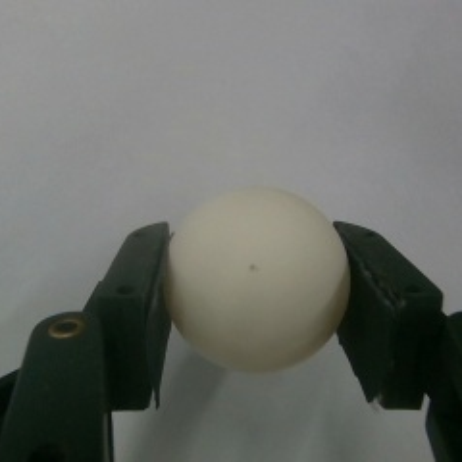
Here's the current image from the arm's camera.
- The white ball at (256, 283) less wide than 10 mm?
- no
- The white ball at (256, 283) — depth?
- About 6.6 cm from the camera.
